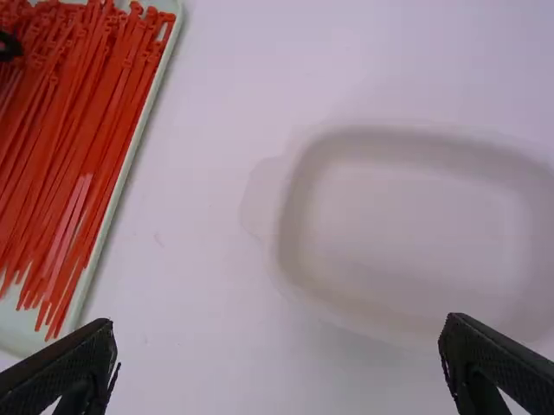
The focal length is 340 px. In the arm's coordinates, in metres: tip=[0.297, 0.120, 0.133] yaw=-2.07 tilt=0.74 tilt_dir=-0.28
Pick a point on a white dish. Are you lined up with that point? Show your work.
White dish: at (406, 225)
Where the gripper would land if it went straight down: (320, 318)
Error right in the picture ≈ 0.064 m
Error up in the picture ≈ 0.067 m
Picture right, in the arm's axes = (cos(yaw), sin(yaw)) = (cos(-2.07), sin(-2.07)) = (-0.479, -0.878)
Picture up, in the arm's axes = (-sin(yaw), cos(yaw)) = (0.878, -0.479)
Move = error right × picture right + error up × picture up = 0.064 × (-0.479, -0.878) + 0.067 × (0.878, -0.479) = (0.028, -0.088) m
New position = tip + move = (0.297, 0.120) + (0.028, -0.088) = (0.325, 0.032) m
Length of the move = √(0.028² + (-0.088)²) = 0.092 m
Lined up (within 0.02 m)? 0.092 ≥ 0.02, so no
